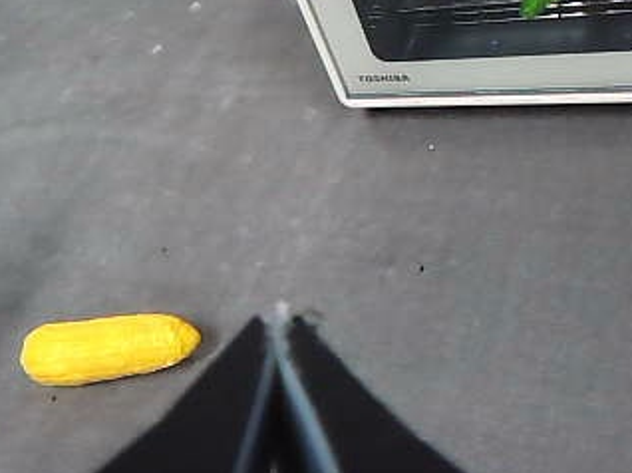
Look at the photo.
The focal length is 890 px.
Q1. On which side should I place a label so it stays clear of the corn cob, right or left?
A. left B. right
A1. B

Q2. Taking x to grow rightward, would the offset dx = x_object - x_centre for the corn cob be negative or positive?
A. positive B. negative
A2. B

